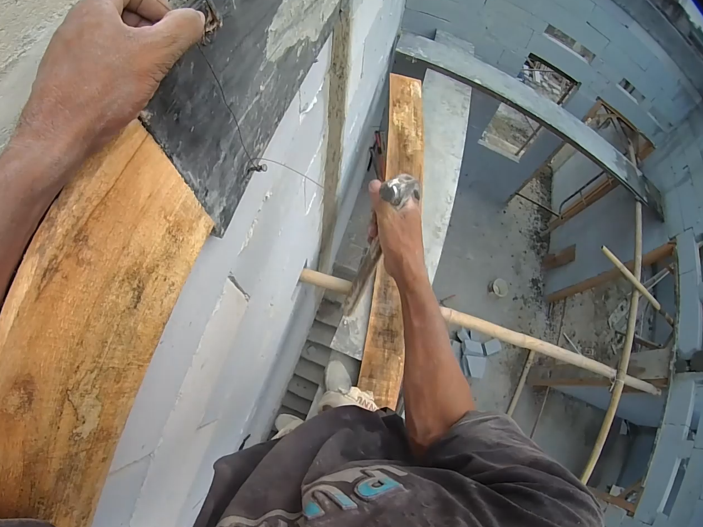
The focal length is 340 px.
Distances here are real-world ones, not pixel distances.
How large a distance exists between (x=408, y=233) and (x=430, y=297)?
83mm

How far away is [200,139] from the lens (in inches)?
9.38

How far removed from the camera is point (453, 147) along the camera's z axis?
1645 mm

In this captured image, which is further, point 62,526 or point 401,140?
point 401,140

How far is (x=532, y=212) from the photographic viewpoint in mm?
3795

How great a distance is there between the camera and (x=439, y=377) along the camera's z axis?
38.9 centimetres

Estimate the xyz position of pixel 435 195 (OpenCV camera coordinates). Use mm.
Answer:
(401, -316, 1542)

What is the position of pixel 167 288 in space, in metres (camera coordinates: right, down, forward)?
(-0.156, 0.020, 0.261)

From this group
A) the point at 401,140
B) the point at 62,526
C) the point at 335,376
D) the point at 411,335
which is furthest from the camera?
the point at 401,140

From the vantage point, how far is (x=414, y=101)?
62.25 inches

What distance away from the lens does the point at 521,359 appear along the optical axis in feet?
10.58

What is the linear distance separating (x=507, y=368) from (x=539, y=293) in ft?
3.17

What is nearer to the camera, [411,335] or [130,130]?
[130,130]

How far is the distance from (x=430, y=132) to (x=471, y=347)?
213.5 centimetres

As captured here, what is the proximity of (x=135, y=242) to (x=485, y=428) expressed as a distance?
380 mm

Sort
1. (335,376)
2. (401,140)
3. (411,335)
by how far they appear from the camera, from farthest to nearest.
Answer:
(401,140) → (335,376) → (411,335)

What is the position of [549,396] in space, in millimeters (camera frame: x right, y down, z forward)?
(2657, 1537, 3622)

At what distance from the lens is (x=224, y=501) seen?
240 millimetres

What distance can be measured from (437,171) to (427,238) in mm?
355

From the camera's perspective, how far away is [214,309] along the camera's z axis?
0.47 m

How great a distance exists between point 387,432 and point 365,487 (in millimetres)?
243

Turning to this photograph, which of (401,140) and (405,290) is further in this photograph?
(401,140)

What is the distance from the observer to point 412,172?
4.868 feet
